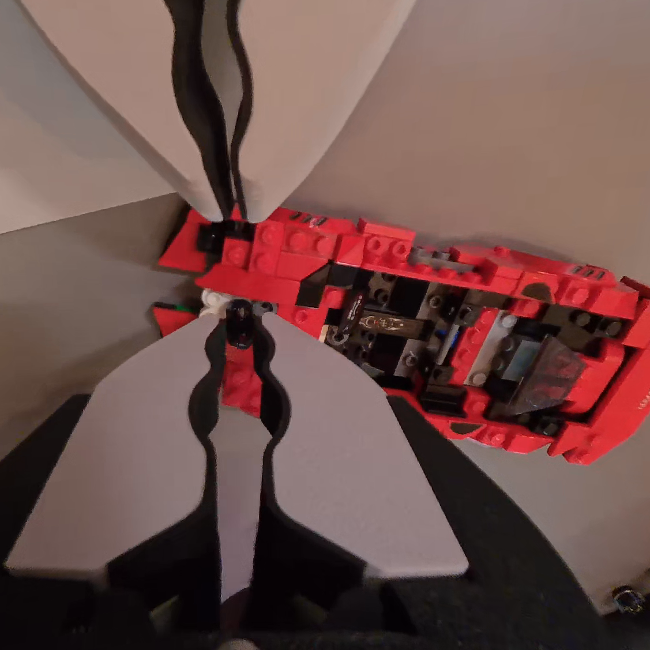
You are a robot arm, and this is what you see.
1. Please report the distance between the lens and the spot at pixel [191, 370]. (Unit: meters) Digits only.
0.097
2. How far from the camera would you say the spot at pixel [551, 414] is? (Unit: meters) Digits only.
0.180
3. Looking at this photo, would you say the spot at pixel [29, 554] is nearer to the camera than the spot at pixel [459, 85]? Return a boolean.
true
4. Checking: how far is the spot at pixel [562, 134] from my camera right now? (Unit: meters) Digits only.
0.164
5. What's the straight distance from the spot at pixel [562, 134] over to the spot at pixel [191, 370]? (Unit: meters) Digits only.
0.138
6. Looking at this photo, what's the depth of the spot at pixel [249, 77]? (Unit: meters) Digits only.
0.074
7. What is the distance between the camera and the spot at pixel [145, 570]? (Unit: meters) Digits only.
0.061
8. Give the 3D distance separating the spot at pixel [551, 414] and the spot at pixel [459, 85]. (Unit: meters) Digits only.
0.114
